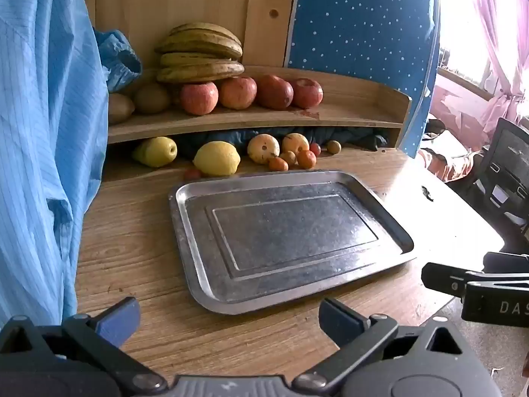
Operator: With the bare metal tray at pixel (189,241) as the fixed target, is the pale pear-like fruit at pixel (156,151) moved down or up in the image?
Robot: down
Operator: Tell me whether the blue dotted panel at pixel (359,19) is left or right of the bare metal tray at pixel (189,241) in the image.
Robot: right
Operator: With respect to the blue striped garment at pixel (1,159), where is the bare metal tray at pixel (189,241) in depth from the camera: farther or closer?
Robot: farther
